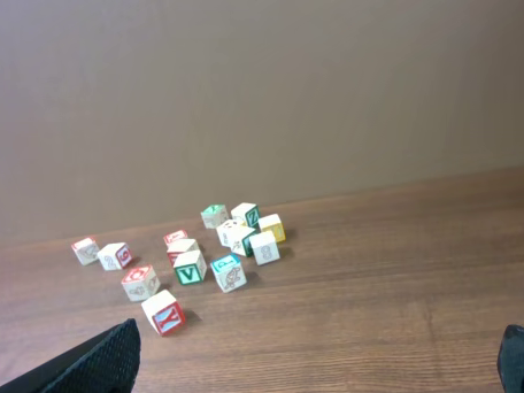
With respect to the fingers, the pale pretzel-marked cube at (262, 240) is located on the left.
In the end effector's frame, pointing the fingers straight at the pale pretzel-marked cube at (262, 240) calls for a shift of 7.5 cm to the left and 16.7 cm down.
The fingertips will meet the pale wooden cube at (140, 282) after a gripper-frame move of 21.8 cm to the left, 19.9 cm down and 29.7 cm forward.
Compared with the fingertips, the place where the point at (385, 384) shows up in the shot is lower.
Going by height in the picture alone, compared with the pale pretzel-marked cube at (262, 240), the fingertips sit lower.
